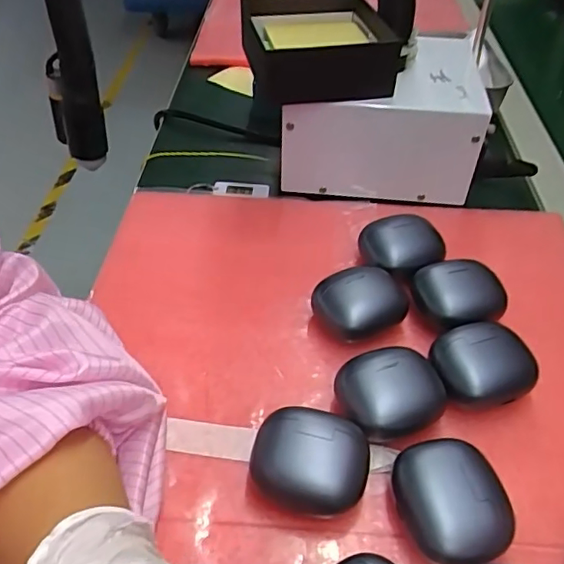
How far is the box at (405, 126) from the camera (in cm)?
46.1
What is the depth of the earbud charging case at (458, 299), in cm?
35.5
